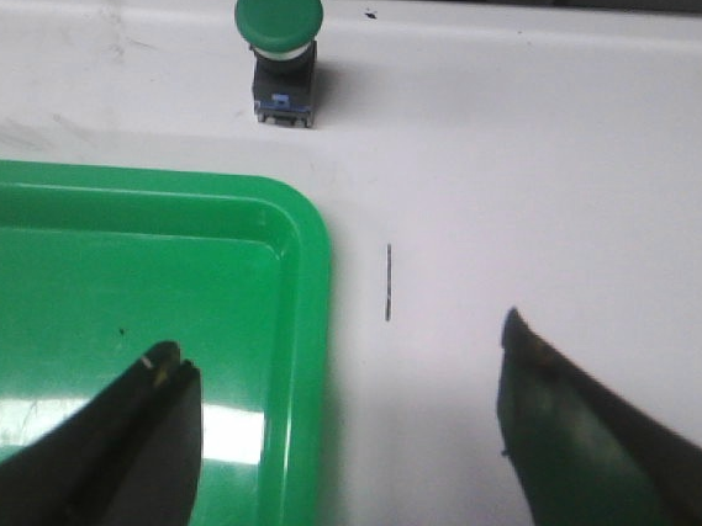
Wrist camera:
Which way should I jog the tool to line it up with the green button, left or right?
[A] left
[B] right
=> A
How much should the hand move up or down, in its own frame, to line up with the green button?
[A] down 6.0 cm
[B] up 6.0 cm
=> B
how far forward along the gripper's axis is the green button relative to the finger tips
[A] 18.0 cm
[B] 47.8 cm
[C] 29.3 cm
=> A
